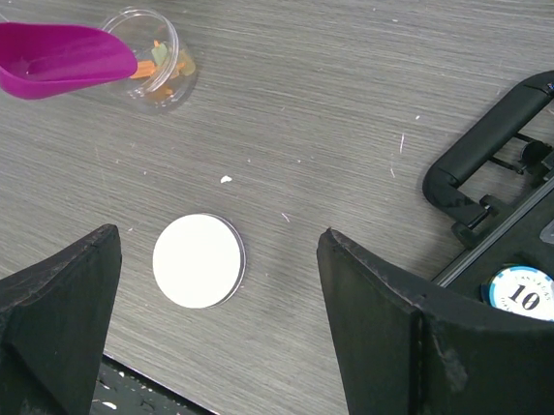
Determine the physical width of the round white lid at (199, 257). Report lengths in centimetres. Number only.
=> 8.3
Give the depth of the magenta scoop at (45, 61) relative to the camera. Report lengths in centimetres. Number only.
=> 33.5
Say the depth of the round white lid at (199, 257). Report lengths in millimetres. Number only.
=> 366
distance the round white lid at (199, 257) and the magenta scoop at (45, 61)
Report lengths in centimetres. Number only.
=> 20.6
